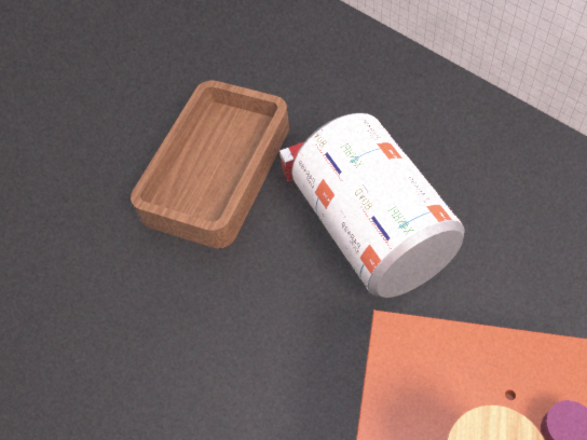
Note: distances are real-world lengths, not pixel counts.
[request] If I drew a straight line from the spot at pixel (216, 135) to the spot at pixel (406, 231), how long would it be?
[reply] 20 cm
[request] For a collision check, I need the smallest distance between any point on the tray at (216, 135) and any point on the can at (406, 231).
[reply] 3 cm
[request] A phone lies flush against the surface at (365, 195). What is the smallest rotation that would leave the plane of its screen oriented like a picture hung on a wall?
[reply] 67°
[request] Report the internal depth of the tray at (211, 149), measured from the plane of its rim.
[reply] 2 cm
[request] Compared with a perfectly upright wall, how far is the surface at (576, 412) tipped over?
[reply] 90°
